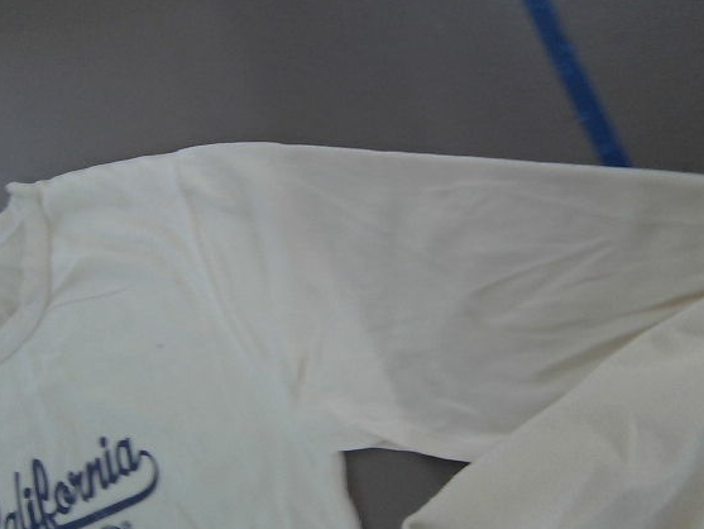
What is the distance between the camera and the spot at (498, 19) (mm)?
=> ~255 millimetres
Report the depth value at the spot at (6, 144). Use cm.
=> ~37.6 centimetres
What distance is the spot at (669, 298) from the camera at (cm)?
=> ~23.7 centimetres
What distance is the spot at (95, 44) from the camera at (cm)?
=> ~34.3 centimetres
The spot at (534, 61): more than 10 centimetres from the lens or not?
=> Yep
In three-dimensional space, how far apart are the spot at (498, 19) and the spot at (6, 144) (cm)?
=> ~31.2 centimetres
